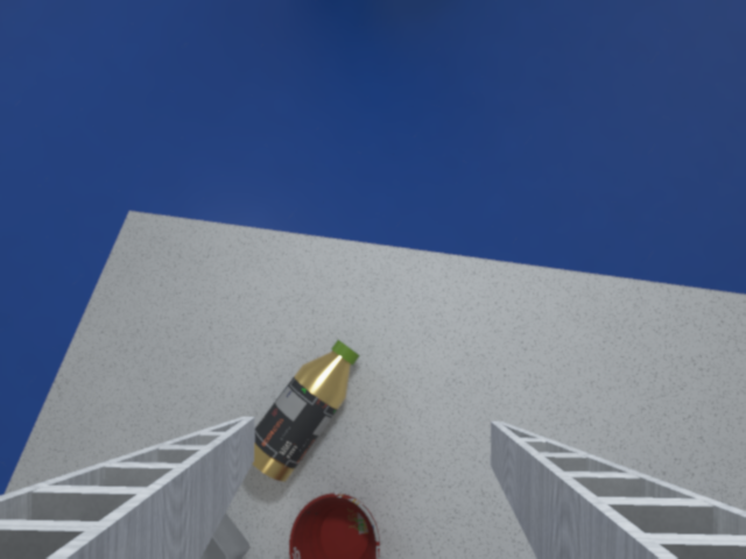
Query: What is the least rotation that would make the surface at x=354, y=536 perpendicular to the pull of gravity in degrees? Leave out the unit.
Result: 0
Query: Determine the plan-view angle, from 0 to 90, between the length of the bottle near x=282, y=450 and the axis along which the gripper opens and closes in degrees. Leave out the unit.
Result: 54
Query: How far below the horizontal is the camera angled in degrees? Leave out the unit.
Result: 68
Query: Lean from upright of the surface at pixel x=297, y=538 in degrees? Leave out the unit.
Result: 14
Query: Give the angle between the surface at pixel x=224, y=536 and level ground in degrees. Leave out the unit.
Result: 90
